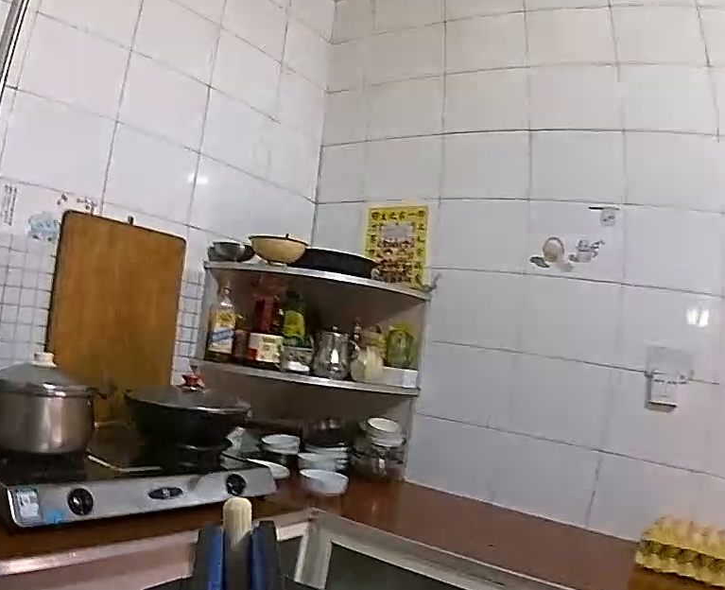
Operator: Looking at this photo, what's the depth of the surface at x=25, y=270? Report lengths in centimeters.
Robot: 132.0
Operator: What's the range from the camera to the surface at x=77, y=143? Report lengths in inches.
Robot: 56.9
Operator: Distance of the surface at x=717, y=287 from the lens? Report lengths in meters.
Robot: 1.518
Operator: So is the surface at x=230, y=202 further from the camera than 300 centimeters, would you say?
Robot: No.
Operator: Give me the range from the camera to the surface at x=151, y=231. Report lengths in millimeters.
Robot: 1652
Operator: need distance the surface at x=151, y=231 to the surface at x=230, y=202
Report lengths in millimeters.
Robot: 364
